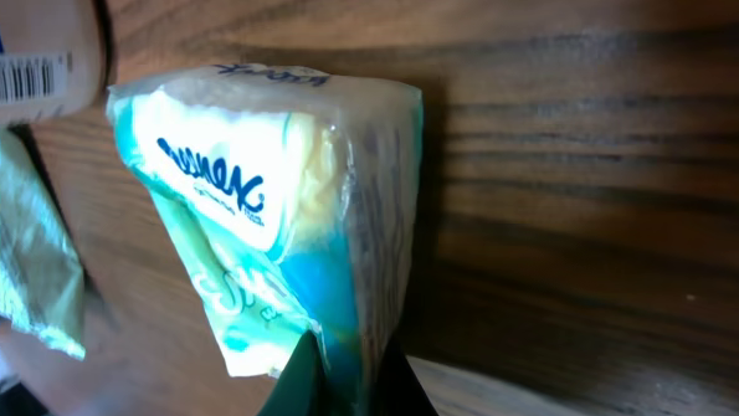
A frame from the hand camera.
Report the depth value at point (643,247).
About 2.5 inches.
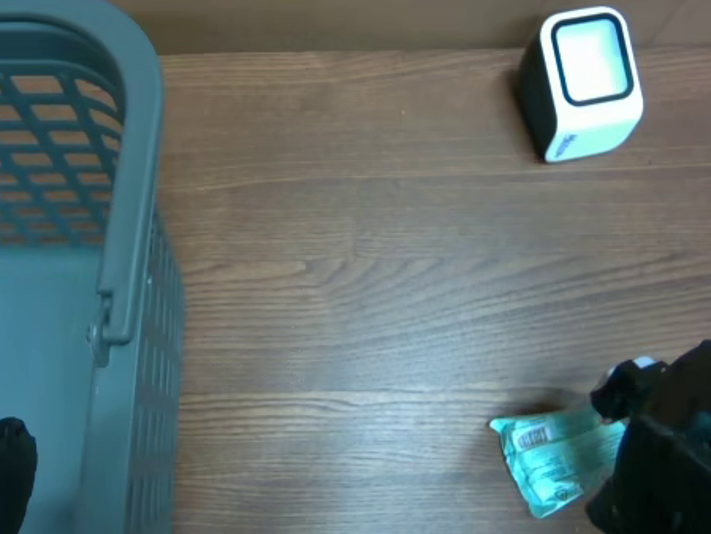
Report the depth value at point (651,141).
About 22.6 inches.
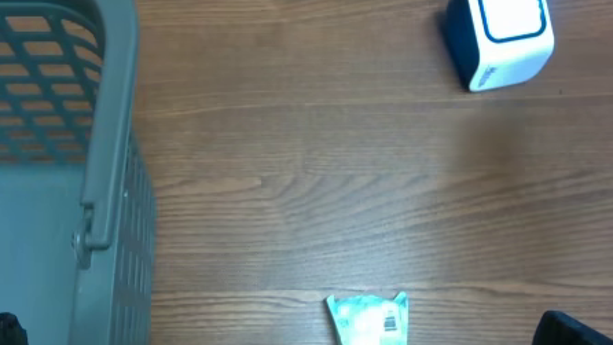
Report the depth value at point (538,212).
About 20.1 inches.
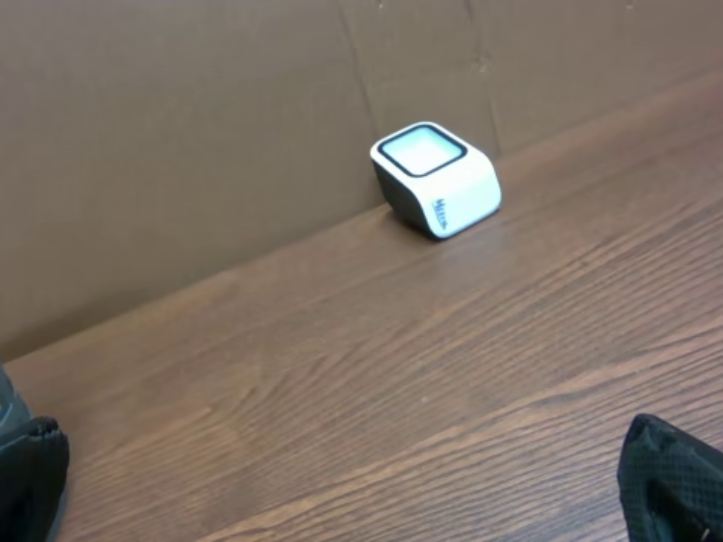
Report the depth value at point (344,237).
About 23.3 inches.
